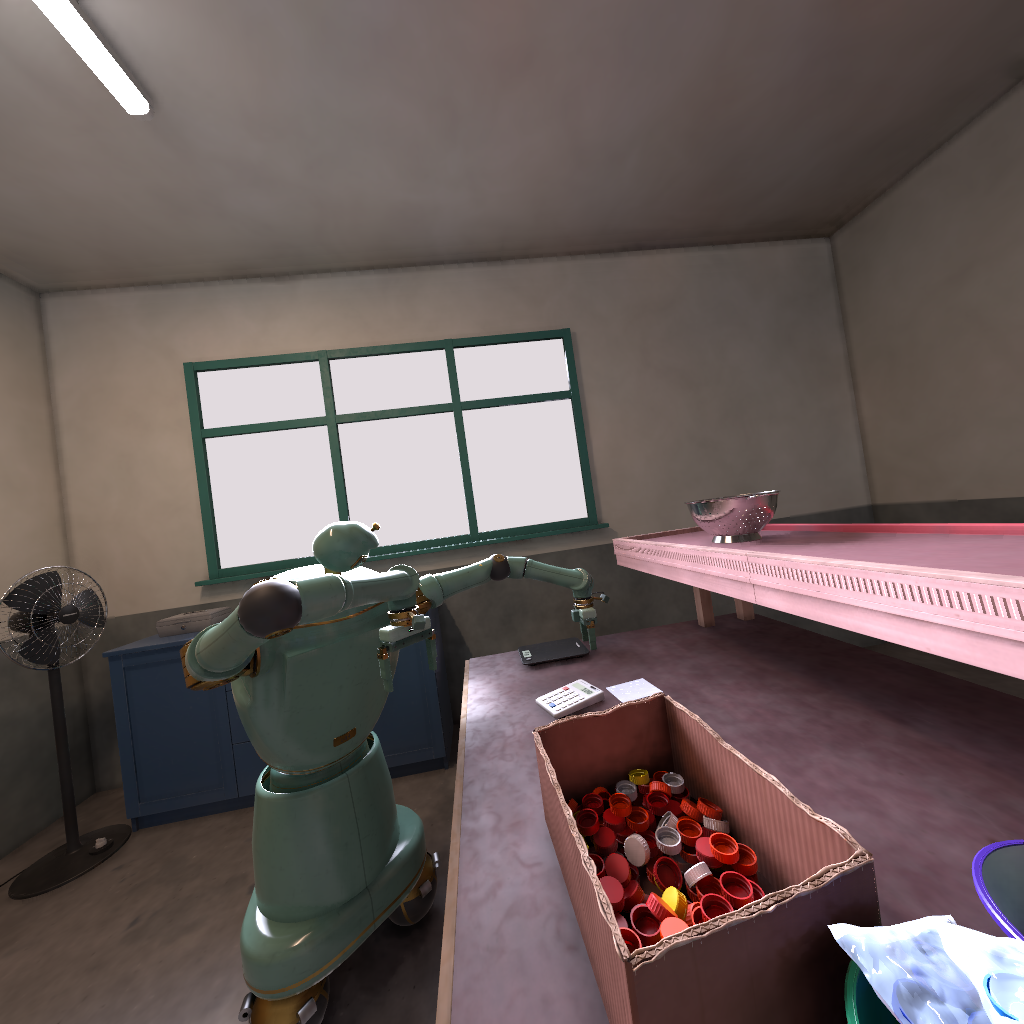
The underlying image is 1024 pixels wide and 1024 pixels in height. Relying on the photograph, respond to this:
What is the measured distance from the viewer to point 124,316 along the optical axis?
209.0 cm

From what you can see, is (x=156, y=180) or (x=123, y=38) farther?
(x=156, y=180)

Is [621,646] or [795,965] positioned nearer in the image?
[795,965]

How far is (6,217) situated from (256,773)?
263.0cm

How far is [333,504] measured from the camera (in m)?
2.149

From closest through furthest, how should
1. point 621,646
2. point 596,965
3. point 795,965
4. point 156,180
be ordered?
point 795,965, point 596,965, point 621,646, point 156,180

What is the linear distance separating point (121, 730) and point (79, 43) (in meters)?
2.398

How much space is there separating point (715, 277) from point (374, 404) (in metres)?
2.296

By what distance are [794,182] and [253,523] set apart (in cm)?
346.4

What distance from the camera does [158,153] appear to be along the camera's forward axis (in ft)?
4.740

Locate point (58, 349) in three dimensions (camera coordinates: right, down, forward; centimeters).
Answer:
(-246.5, -88.3, 205.4)

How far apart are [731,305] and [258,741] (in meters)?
3.143

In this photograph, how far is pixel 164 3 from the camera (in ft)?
3.487

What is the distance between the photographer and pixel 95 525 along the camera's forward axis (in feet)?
6.699

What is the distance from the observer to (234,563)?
6.856 feet

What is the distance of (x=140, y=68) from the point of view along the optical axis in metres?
1.193

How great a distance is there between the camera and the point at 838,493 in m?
2.459

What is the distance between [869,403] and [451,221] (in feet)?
9.035

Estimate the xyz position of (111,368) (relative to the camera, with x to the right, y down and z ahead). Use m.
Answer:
(-2.200, -0.788, 2.075)

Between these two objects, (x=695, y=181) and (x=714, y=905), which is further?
(x=695, y=181)

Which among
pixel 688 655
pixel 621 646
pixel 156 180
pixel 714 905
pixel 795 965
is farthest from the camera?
pixel 156 180

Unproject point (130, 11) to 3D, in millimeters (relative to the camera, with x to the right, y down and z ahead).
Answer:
(-1080, -1416, 1069)

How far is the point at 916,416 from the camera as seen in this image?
85.37 inches
